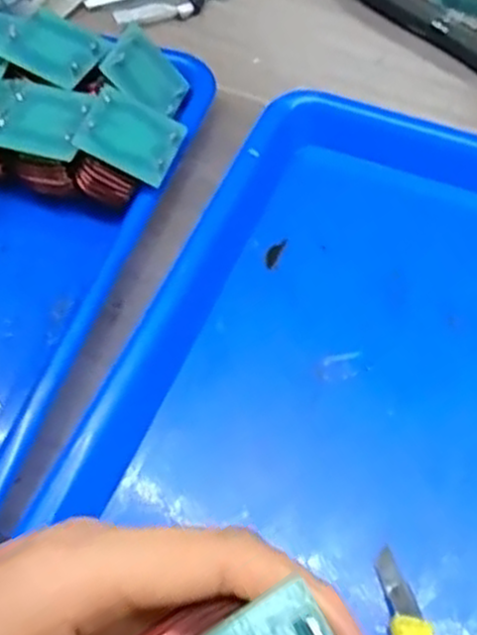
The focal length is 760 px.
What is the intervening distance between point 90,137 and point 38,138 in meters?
0.034

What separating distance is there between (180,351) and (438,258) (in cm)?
14.6

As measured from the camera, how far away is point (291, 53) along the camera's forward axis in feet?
1.611

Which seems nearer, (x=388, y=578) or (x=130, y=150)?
(x=388, y=578)

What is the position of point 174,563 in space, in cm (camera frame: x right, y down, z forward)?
(-1.4, 5.5, 17.2)

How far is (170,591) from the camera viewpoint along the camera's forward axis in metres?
0.171

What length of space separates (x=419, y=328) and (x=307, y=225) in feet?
0.280

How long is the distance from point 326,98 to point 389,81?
0.073m

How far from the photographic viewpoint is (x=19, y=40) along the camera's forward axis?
43.7 cm

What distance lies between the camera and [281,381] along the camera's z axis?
375mm

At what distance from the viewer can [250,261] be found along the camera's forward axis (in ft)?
1.331

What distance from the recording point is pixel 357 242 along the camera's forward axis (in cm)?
40.9

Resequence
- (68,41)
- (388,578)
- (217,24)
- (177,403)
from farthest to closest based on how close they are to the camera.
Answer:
(217,24), (68,41), (177,403), (388,578)

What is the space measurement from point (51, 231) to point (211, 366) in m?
0.121

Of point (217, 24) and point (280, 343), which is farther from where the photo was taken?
point (217, 24)

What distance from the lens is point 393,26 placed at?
0.492 metres

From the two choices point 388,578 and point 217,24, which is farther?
point 217,24

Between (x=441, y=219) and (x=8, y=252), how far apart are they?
235mm

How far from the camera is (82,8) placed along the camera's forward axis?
1.731 ft

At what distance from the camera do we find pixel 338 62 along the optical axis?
483mm

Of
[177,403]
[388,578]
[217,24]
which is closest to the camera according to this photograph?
[388,578]

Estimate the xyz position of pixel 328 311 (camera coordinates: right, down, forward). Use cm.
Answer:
(4.8, -0.3, 39.1)

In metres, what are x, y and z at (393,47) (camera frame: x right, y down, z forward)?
(0.101, -0.177, 0.484)
